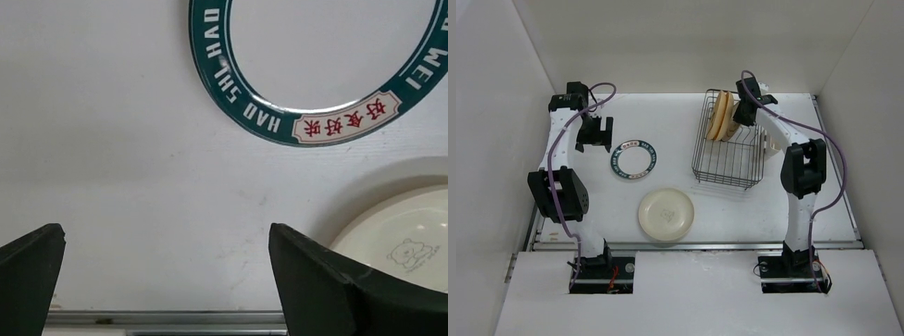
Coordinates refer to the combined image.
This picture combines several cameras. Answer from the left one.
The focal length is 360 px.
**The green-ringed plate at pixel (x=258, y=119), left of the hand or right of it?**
right

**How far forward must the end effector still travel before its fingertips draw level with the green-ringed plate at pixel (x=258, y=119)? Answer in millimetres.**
132 millimetres

